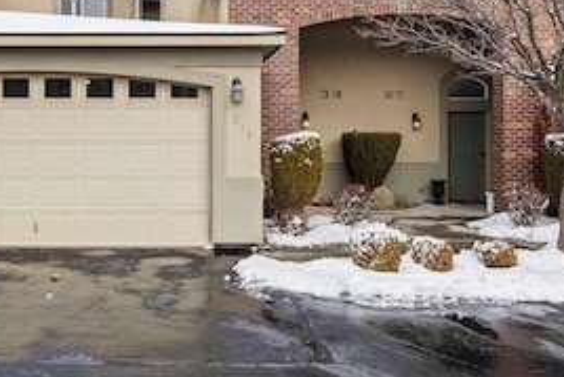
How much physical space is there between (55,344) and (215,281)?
126 inches

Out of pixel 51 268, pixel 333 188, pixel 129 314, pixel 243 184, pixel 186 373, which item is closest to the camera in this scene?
pixel 186 373

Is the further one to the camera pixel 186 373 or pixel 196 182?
pixel 196 182

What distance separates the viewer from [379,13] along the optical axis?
1475 cm

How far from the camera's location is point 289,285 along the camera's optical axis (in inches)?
354

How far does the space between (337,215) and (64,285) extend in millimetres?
6492

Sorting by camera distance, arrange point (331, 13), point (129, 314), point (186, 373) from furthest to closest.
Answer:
point (331, 13)
point (129, 314)
point (186, 373)

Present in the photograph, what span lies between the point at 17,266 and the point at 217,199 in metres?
3.31

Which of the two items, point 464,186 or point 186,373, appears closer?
point 186,373

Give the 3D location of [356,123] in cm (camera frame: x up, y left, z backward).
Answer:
(157, -172, -1774)

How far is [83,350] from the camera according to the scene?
6219mm

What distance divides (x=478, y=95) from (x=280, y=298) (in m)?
11.4

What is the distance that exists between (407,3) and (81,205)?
22.8 feet

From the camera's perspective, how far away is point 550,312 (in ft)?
27.4

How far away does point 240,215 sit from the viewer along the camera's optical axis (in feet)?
38.1

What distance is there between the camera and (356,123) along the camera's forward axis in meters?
17.7

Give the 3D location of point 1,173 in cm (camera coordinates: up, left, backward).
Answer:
(23, 450, -1113)

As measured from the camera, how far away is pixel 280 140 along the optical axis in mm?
13316

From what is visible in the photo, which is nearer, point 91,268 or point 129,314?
point 129,314

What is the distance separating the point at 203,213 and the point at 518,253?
460cm

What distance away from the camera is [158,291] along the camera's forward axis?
8.60 m

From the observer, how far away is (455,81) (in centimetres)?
1796

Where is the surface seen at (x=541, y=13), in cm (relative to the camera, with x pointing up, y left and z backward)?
(347, -504, -1509)
